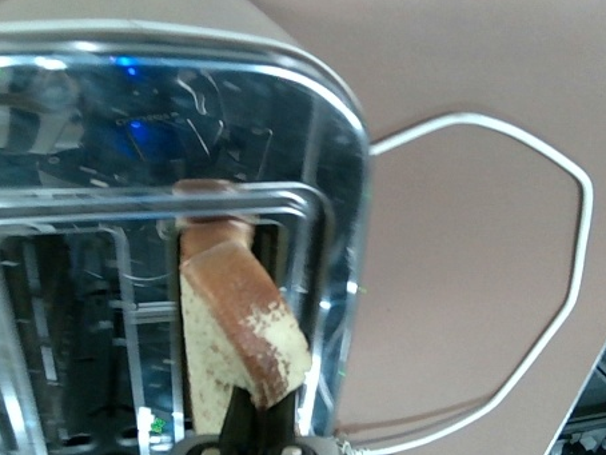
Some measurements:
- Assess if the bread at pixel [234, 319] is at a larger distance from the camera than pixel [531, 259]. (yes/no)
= No
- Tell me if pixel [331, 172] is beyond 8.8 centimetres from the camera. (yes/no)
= Yes
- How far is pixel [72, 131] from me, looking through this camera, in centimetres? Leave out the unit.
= 13.8
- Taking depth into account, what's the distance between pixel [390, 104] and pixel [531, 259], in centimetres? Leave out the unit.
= 21.8
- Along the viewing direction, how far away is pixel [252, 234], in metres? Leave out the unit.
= 0.171
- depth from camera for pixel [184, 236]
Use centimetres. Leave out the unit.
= 16.1
